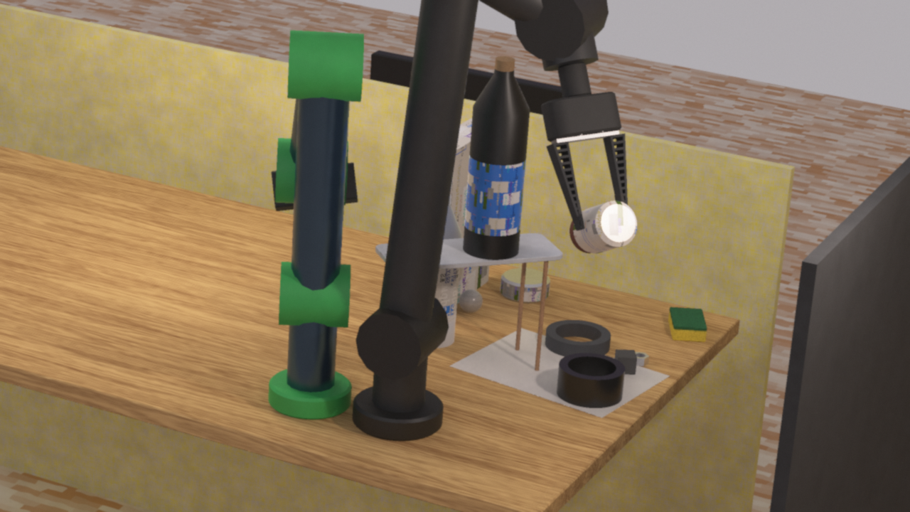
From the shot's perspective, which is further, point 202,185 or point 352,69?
point 202,185

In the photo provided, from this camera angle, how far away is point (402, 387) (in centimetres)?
333.0

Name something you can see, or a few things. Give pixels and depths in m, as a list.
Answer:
- bottle [497,167]: 3.443 m

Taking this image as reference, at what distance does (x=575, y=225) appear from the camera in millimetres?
3159

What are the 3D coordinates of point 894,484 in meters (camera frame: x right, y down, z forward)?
(0.700, 0.364, 3.595)

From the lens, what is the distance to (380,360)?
330.3cm

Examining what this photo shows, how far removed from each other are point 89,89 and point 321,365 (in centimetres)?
137.4

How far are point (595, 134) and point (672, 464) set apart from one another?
119.1 centimetres

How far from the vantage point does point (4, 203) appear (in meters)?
4.162

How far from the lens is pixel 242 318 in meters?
3.730

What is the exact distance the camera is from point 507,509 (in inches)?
124.50

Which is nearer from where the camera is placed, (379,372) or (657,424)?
(379,372)

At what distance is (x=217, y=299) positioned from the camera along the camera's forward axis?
3.800 meters

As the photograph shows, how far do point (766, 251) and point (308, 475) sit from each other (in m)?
1.129

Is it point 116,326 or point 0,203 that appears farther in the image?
point 0,203

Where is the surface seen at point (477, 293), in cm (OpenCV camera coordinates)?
(3.8, 6.3, 380.3)

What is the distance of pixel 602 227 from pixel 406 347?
36.4 centimetres

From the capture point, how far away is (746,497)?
13.645ft
